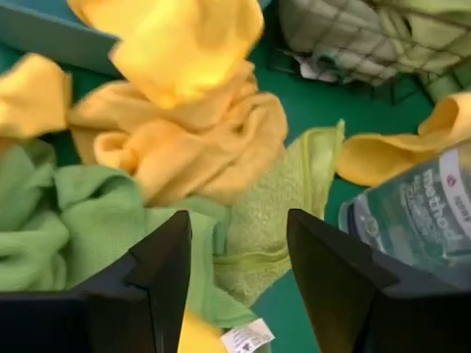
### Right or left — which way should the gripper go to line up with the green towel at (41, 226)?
left

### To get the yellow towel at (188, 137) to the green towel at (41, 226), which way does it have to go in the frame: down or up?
down

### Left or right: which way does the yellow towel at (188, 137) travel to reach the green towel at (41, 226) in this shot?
left

